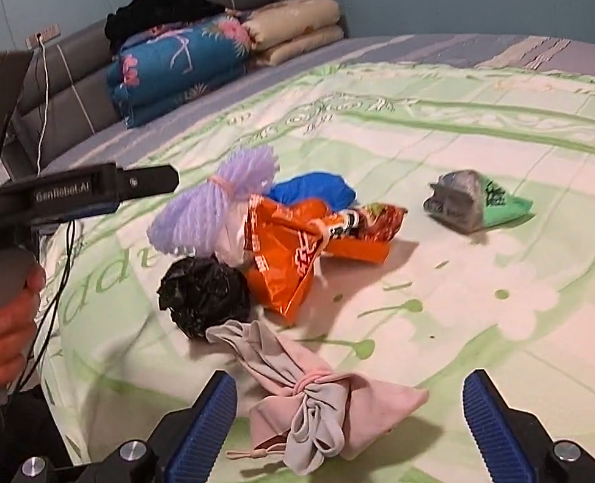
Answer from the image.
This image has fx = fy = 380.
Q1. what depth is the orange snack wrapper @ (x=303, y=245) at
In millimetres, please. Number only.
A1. 240

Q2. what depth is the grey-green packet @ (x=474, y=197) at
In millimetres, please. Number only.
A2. 255

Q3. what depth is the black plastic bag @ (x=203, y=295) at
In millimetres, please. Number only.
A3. 240

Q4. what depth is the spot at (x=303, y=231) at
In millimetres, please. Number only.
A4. 241

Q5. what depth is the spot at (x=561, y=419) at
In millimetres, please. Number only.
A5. 132

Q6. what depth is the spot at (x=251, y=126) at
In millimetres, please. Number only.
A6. 739

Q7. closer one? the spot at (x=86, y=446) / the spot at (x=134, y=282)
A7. spot at (x=86, y=446)

